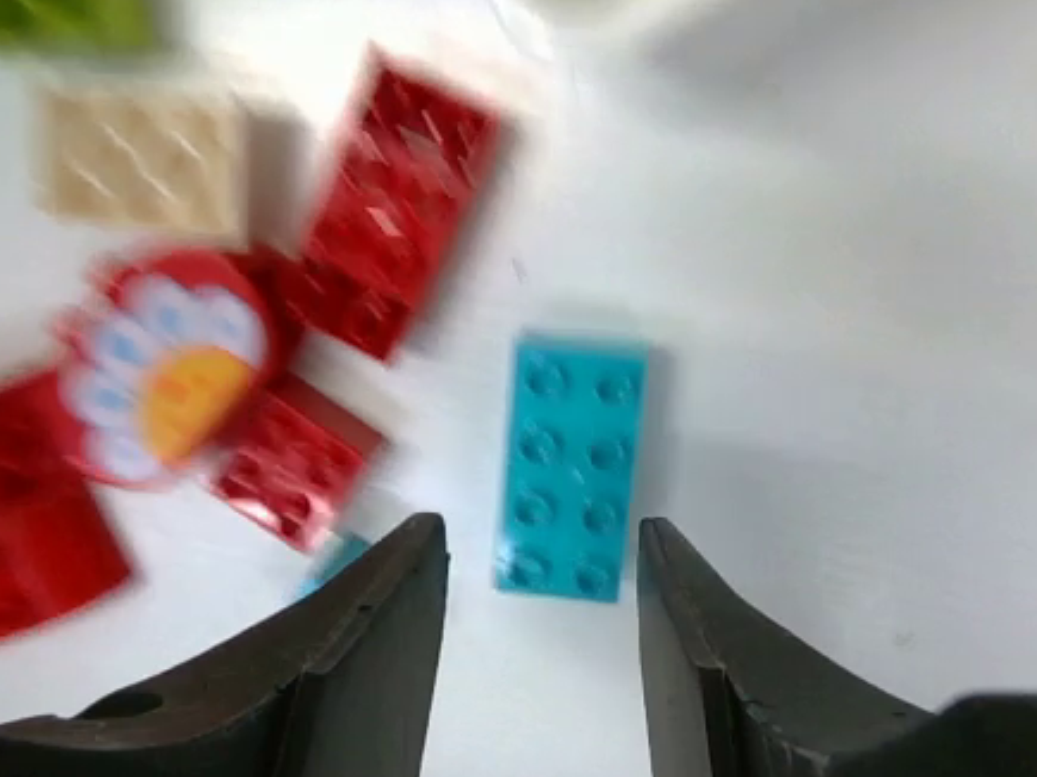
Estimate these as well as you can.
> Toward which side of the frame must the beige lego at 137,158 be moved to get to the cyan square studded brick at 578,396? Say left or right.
right
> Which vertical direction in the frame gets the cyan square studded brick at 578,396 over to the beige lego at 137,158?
up
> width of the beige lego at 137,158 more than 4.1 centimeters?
no
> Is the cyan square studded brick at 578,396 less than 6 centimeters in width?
yes
